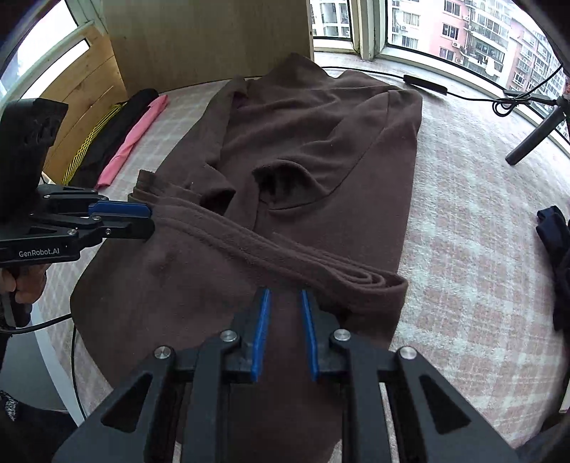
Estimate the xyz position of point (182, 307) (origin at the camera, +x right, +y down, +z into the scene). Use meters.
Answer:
(-0.073, 0.049, 0.137)

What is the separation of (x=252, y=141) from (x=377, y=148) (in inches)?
4.75

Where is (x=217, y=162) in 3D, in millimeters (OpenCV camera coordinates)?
(-66, -73, 197)

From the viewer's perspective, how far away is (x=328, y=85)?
0.23m

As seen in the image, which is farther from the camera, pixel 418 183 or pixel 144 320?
pixel 418 183

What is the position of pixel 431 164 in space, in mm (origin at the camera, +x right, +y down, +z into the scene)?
(146, -74, 175)

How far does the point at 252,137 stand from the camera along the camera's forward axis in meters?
0.20

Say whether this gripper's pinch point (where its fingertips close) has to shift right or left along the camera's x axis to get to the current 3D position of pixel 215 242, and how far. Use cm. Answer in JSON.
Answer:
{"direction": "left", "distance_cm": 4.9}

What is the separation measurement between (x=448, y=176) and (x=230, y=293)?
221 mm

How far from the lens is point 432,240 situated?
0.15m

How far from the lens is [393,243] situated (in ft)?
0.46

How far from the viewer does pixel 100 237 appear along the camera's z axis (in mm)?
120

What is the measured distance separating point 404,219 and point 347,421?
14.2 cm

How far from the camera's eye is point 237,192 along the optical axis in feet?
0.54

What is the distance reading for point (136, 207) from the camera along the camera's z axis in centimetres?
15.2

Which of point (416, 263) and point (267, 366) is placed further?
point (416, 263)

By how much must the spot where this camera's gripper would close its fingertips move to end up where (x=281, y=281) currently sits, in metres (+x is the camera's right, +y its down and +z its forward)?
(-0.004, -0.010, 0.004)

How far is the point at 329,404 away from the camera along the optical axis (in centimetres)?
10.1

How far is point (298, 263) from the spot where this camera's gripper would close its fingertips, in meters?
0.02

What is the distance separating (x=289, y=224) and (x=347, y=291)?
0.06m

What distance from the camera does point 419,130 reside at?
19.6 cm

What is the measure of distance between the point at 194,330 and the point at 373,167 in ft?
0.60

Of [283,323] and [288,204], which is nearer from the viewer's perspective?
[283,323]

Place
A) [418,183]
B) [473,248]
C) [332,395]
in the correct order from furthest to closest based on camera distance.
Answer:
[418,183] > [473,248] > [332,395]

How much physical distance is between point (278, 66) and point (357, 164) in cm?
22.5

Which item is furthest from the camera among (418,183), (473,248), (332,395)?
(418,183)

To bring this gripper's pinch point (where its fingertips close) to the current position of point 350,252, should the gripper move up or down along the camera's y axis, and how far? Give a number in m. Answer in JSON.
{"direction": "up", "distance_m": 0.027}
